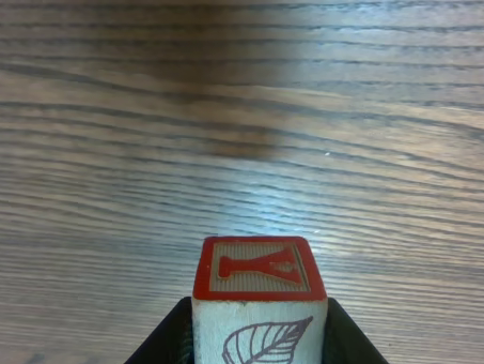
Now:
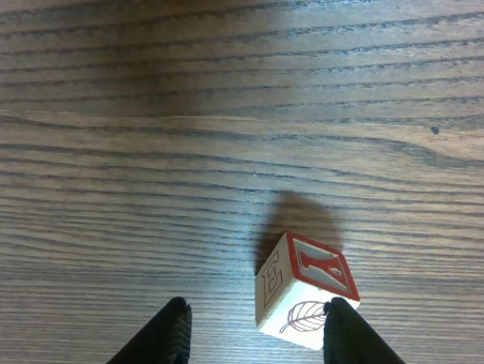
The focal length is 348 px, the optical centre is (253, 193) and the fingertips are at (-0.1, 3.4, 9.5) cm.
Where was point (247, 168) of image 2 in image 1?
[321, 146]
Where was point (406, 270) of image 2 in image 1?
[458, 259]
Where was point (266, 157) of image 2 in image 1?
[342, 136]
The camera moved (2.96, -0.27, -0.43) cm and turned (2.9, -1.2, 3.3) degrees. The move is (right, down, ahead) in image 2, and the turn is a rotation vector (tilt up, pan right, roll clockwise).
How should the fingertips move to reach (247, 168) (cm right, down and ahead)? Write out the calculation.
Same point in image 1: (321, 146)
Lens distortion: small
With the camera's turn undone = (321, 146) rotated by (-2.9, 1.2, -3.3) degrees = (326, 160)
Shift in x = 326 − 247 = 79 px
Pixels from centre = 326 − 253 = 73 px
Depth = (focal length × move right − pixels from centre × move ahead) ÷ shift = (348 × 2.96 − 73 × (-0.43)) ÷ 79 = (1030.08 − (-31.39)) ÷ 79 = 1061.47 ÷ 79 = 13.4 cm
Right of the camera = (x − centre x) × depth ÷ focal length = (247 − 253) × 13.4 ÷ 348 = -0.2 cm
Down from the camera = (y − centre y) × depth ÷ focal length = (168 − 193) × 13.4 ÷ 348 = -1.0 cm
From the fingertips = (right, down, depth) − fingertips = (-0.2, -1.0, 13.4) − (-0.1, 3.4, 9.5) = (-0.1, -4.4, 3.9) cm
Between the fingers? no
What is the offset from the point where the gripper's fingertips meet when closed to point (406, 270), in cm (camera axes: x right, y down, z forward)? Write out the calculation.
Same point in image 1: (458, 259)
Lens distortion: small
With the camera's turn undone = (458, 259) rotated by (-2.9, 1.2, -3.3) degrees = (474, 266)
Shift in x = 474 − 406 = 68 px
Pixels from centre = 474 − 253 = 221 px
Depth = (focal length × move right − pixels from centre × move ahead) ÷ shift = (348 × 2.96 − 221 × (-0.43)) ÷ 68 = (1030.08 − (-95.03)) ÷ 68 = 1125.11 ÷ 68 = 16.5 cm
Right of the camera = (x − centre x) × depth ÷ focal length = (406 − 253) × 16.5 ÷ 348 = 7.3 cm
Down from the camera = (y − centre y) × depth ÷ focal length = (270 − 193) × 16.5 ÷ 348 = 3.7 cm
From the fingertips = (right, down, depth) − fingertips = (7.3, 3.7, 16.5) − (-0.1, 3.4, 9.5) = (7.4, 0.3, 7.0) cm
Between the fingers? no
